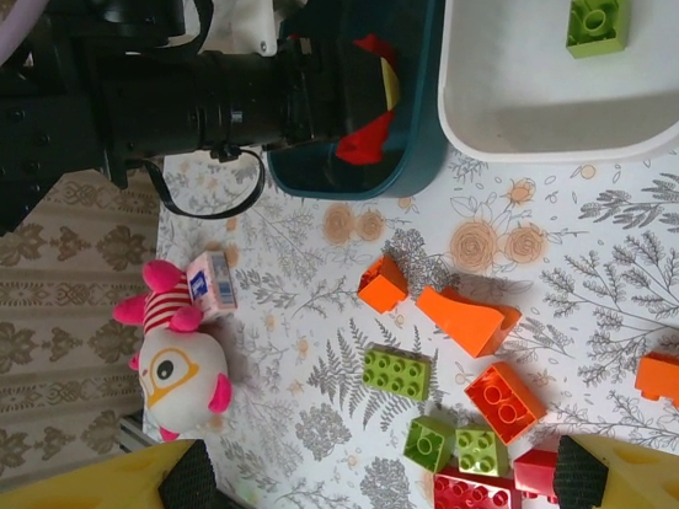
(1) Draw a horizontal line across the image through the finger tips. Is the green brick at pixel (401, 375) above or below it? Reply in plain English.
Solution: The green brick at pixel (401, 375) appears above the finger tips in the image.
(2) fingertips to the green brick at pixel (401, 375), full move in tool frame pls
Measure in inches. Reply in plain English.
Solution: It's 0.8 in right, 6.8 in down and 10.2 in forward.
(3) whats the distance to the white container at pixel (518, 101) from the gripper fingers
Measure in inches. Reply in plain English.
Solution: 12.6 in from the fingertips.
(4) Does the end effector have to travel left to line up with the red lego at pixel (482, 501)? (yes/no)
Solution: No
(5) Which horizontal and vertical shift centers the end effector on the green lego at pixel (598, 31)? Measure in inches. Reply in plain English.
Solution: 5.4 in right and 3.3 in up, roughly.
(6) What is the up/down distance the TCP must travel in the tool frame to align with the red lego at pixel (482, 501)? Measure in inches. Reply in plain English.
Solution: Offset is 8.6 in down.
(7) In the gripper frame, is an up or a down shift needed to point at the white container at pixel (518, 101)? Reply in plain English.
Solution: It's up in the gripper's frame.
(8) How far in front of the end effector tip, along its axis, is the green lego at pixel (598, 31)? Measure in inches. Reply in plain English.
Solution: Approximately 10.3 in.
